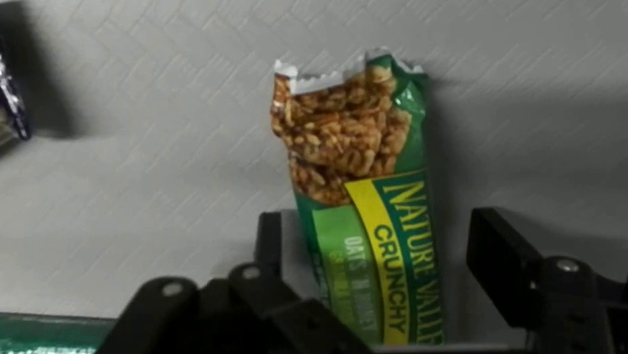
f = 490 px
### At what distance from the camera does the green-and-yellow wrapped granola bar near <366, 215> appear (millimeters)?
147 mm

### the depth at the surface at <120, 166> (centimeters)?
17.1 cm

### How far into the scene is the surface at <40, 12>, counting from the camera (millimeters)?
156 mm

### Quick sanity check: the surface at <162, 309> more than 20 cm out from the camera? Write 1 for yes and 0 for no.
0

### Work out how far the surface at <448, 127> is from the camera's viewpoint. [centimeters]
16.3 cm

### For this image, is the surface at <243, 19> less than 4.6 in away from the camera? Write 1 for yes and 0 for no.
0

